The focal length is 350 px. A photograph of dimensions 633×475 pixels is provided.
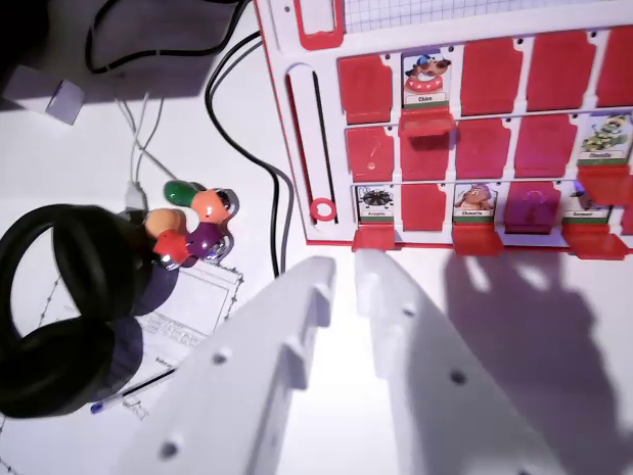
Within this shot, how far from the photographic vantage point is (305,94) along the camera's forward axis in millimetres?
202

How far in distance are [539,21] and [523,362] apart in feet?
0.633

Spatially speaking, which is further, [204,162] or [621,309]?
[204,162]

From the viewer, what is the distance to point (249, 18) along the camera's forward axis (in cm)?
32.5

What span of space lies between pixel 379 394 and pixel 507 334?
0.093 m

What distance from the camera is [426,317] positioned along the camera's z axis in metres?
0.075

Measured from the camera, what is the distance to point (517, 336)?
0.758ft

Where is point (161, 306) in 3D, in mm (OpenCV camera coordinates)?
(-133, 60, 307)

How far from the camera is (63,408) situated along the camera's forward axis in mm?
261

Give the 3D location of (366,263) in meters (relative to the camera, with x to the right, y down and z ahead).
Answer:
(0.014, 0.007, 0.097)

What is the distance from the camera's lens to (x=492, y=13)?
0.161 m

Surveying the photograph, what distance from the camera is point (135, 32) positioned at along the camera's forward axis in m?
0.362

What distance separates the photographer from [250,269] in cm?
29.0

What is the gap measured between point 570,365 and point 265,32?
0.265 m

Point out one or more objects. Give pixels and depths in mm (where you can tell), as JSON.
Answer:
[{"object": "red ring slider", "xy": [323, 207]}, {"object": "pen", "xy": [130, 392], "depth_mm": 303}, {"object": "printed sheet", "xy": [196, 302], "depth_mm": 299}]

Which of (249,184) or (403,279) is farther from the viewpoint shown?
(249,184)

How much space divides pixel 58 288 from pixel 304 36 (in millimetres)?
326

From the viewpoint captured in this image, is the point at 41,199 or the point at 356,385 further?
the point at 41,199
